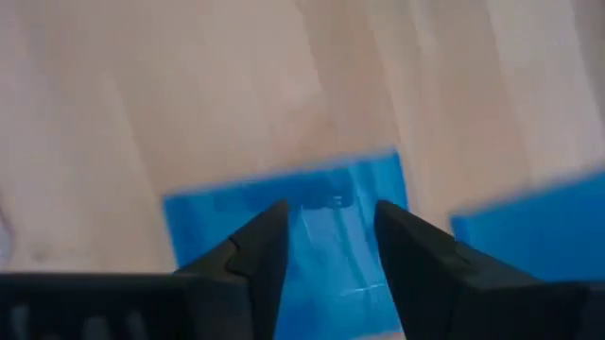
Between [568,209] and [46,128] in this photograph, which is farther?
[568,209]

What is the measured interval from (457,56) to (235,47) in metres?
0.17

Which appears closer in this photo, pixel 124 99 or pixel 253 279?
pixel 253 279

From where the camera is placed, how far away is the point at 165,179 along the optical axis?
21.5 cm

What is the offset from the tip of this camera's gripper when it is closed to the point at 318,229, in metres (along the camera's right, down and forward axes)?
(0.002, 0.027, 0.111)

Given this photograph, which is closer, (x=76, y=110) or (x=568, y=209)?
(x=76, y=110)

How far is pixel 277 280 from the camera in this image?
0.09 meters

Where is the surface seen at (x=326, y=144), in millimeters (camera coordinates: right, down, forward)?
(19, -17, 224)

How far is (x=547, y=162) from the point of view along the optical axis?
0.795 ft

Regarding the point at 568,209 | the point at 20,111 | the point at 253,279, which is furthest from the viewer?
the point at 568,209

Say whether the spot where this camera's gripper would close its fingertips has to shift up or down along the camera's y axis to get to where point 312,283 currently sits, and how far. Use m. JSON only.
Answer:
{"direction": "down", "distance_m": 0.066}

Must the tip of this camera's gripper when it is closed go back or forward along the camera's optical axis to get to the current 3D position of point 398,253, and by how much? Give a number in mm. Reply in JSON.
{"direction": "back", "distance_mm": 24}

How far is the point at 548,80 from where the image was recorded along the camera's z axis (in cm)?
23.9

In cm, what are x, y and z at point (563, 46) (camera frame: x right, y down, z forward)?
(20.8, -9.5, 23.9)

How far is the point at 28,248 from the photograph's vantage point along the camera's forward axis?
0.21m

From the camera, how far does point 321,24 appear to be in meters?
0.22

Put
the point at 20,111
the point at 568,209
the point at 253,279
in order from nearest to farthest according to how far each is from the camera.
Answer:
the point at 253,279 < the point at 20,111 < the point at 568,209

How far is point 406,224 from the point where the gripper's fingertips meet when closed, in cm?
3.1

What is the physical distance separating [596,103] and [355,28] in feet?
0.67

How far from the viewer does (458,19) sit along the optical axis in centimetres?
23.0

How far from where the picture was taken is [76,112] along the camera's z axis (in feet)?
0.68

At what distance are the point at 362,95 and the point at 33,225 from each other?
24.9 centimetres

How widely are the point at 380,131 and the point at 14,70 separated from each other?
0.26 meters

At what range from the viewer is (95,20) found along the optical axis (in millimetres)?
207

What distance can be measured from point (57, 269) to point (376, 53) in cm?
27.5

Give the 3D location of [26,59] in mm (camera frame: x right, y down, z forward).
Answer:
(-185, -73, 204)

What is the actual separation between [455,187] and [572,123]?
0.365 ft
